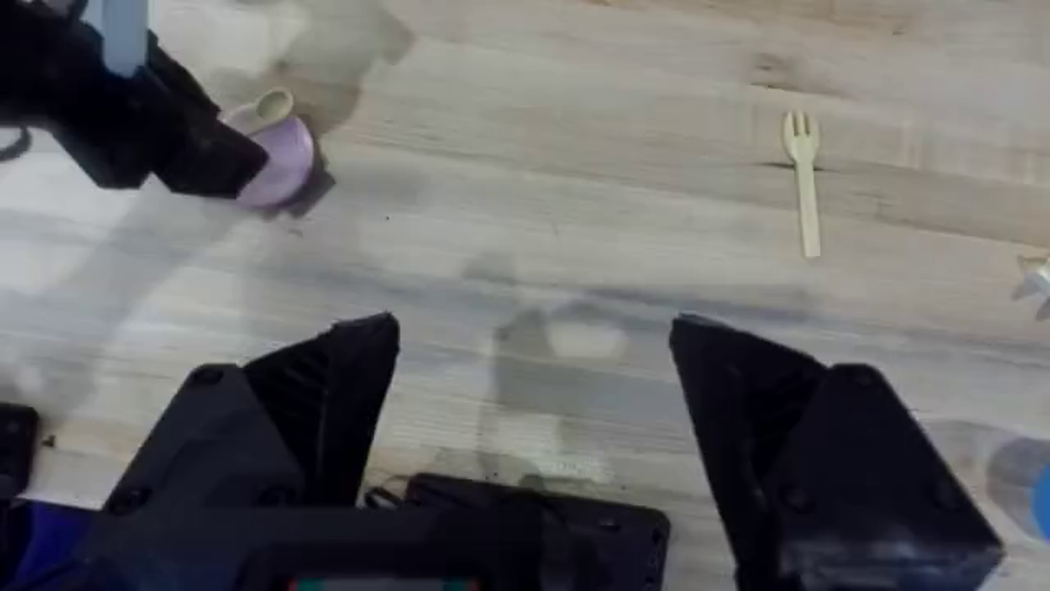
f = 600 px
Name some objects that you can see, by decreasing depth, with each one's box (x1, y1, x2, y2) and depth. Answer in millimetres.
wooden fork: [783, 112, 820, 258], 462 mm
wooden spoon: [220, 87, 295, 136], 460 mm

